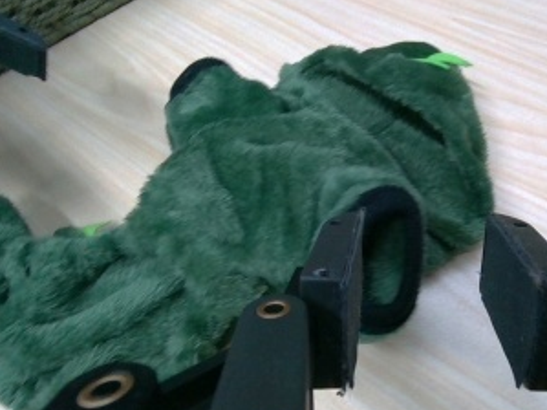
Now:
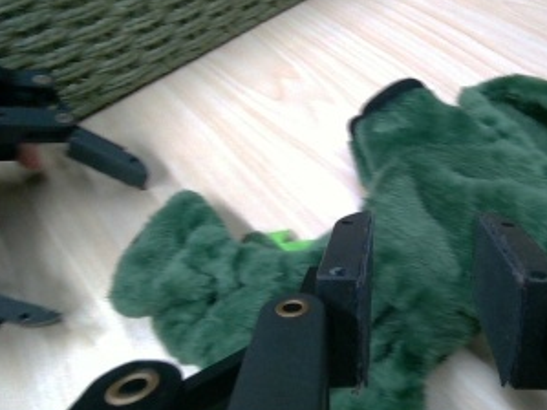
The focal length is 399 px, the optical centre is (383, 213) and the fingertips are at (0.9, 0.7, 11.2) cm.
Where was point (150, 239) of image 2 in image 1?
out of view
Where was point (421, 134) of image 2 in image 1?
[218, 110]
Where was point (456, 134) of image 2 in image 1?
[252, 106]
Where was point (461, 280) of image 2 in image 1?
[244, 242]
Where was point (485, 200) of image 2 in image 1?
[265, 163]
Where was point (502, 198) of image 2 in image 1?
[277, 159]
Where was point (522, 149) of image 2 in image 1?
[320, 114]
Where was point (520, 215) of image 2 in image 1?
[293, 172]
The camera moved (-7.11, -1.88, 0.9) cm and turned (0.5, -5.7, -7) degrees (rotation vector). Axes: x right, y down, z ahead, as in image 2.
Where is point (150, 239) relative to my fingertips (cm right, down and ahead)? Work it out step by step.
Match in image 1: out of view, so can't triangulate
Estimated depth ≈ 18.0 cm
Right of the camera = (x - centre x) · depth / focal length = (150 - 383) · 18.0 / 399 = -10.5 cm
Down from the camera = (y - centre y) · depth / focal length = (239 - 213) · 18.0 / 399 = 1.2 cm
From the fingertips = (right, down, depth) - fingertips = (-10.5, 1.2, 18.0) - (0.9, 0.7, 11.2) = (-11.4, 0.5, 6.8) cm
If I closed now, would that point be between the fingertips? no
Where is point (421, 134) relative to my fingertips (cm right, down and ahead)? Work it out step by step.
Match in image 1: (218, 110)
Lens distortion: small
Corrected for the turn = (218, 110) rotated by (-0.5, 5.7, 7) degrees = (276, 101)
Shift in x = 276 - 421 = -145 px
Pixels from centre = 276 - 383 = -107 px
Depth = (focal length · move right - pixels from centre · move ahead) / shift = (399 · (-7.11) - (-107) · 0.9) / (-145) = (-2836.89 - (-96.3)) / (-145) = -2740.59 / (-145) = 18.9 cm
Right of the camera = (x - centre x) · depth / focal length = (421 - 383) · 18.9 / 399 = 1.8 cm
Down from the camera = (y - centre y) · depth / focal length = (134 - 213) · 18.9 / 399 = -3.7 cm
From the fingertips = (right, down, depth) - fingertips = (1.8, -3.7, 18.9) - (0.9, 0.7, 11.2) = (0.9, -4.4, 7.7) cm
If I closed now, would that point be between the fingertips? no
